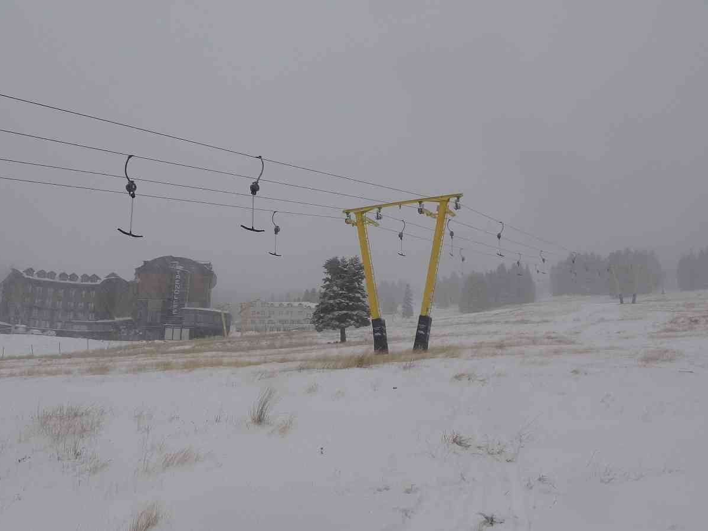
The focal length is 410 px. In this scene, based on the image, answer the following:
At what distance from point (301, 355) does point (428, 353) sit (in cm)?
788

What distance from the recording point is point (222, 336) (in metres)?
64.4

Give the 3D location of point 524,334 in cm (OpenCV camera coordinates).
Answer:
(1351, 562, 3483)

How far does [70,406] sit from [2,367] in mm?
18394

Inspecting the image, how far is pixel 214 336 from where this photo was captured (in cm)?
6503

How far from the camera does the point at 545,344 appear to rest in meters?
23.3

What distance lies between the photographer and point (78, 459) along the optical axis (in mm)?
4886

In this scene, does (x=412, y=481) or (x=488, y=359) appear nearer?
(x=412, y=481)

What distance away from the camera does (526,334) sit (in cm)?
3587

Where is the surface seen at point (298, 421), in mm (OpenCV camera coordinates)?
(-948, 2611, 6765)

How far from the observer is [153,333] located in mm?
64203

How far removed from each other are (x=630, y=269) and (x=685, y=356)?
78219 mm

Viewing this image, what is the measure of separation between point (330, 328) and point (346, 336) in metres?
10.0

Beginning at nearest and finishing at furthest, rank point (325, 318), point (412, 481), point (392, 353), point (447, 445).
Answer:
point (412, 481) < point (447, 445) < point (392, 353) < point (325, 318)

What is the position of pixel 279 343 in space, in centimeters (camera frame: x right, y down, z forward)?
(-796, 815, 4216)

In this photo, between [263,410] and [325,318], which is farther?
[325,318]

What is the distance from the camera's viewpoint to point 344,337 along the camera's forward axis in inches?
1610

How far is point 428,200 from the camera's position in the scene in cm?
1910

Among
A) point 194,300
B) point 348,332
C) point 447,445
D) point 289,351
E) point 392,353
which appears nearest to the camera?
point 447,445

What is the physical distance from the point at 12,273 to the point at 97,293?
16.2 m

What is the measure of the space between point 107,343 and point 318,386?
60.6m

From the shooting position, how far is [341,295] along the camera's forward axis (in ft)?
131

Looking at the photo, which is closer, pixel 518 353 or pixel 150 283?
pixel 518 353
